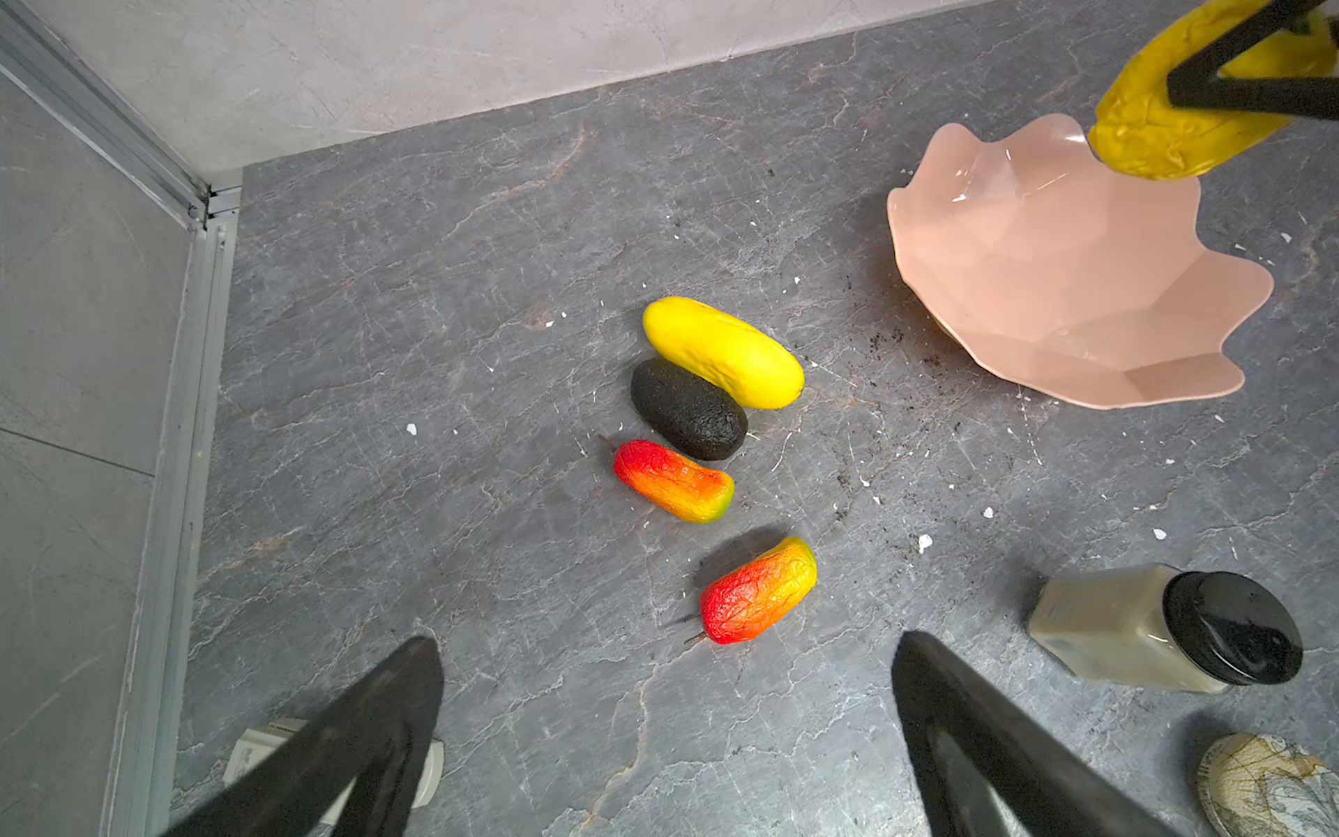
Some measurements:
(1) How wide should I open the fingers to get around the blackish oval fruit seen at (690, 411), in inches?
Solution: ~1.9 in
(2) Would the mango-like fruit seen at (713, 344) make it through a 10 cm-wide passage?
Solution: yes
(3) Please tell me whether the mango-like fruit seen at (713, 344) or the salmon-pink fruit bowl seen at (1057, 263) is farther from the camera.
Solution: the salmon-pink fruit bowl
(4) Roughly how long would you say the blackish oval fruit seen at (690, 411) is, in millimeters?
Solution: ~88 mm
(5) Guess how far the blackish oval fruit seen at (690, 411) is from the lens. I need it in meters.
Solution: ~0.317 m
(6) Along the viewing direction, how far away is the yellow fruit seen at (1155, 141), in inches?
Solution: ~8.6 in
